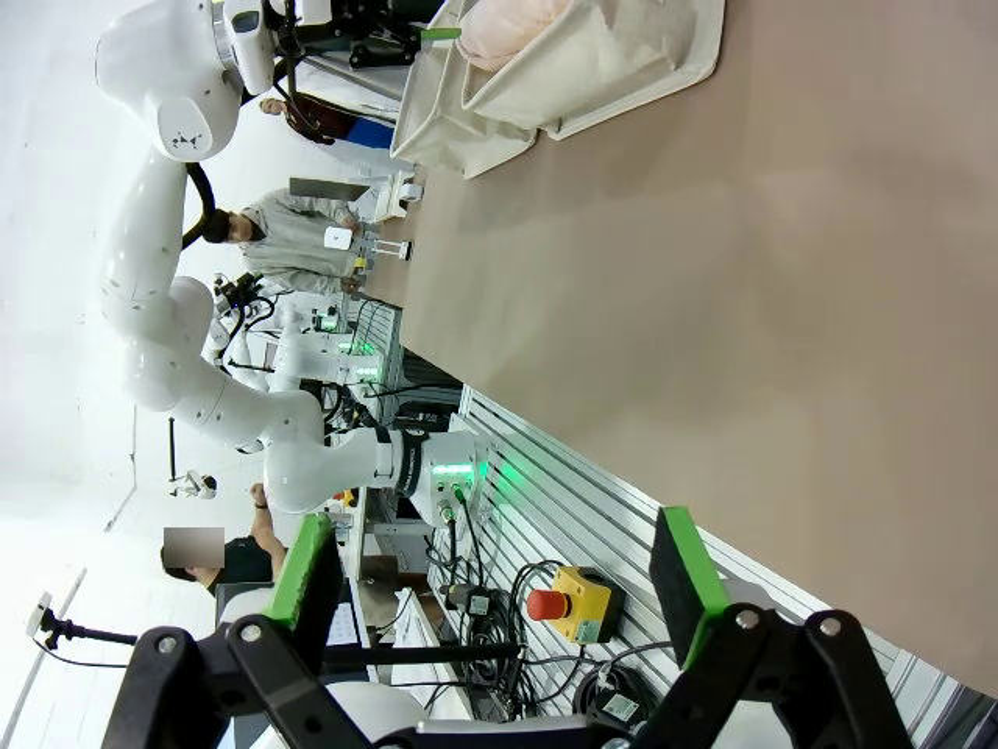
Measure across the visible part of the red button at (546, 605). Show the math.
Actual span ~ 4.7 cm
Edge pixels: (527, 605), (568, 605)
Apparent span = 568 - 527 = 41 px
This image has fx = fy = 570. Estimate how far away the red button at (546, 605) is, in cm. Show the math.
Depth = focal length * actual span / apparent span = 570 * 4.7 / 41 = 65.3 cm
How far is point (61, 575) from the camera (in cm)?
340.5
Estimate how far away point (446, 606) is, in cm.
103.7
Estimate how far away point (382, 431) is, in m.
1.056
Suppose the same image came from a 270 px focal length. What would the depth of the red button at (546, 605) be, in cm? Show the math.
Depth = focal length * actual span / apparent span = 270 * 4.7 / 41 = 31.0 cm
